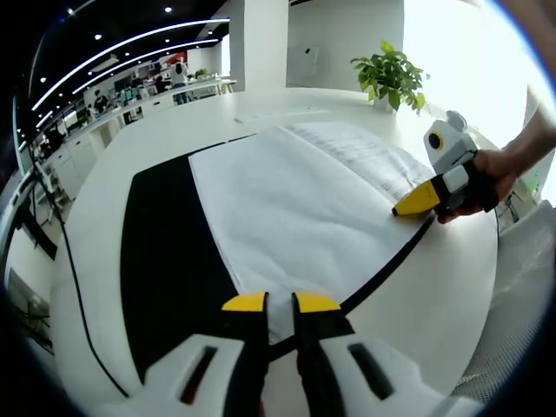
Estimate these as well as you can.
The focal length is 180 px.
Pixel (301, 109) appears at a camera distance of 20.1 in.
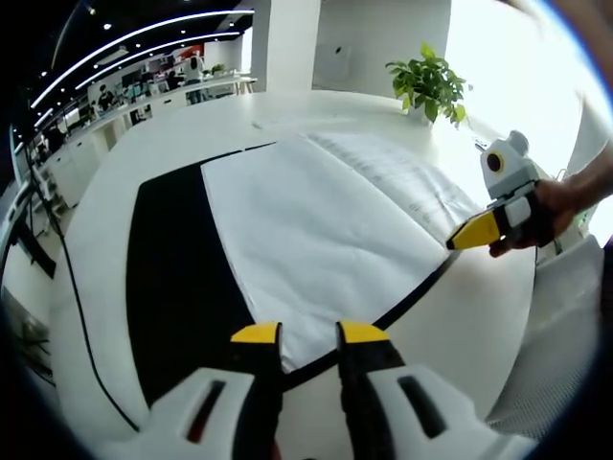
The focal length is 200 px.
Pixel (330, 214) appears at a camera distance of 8.0 in.
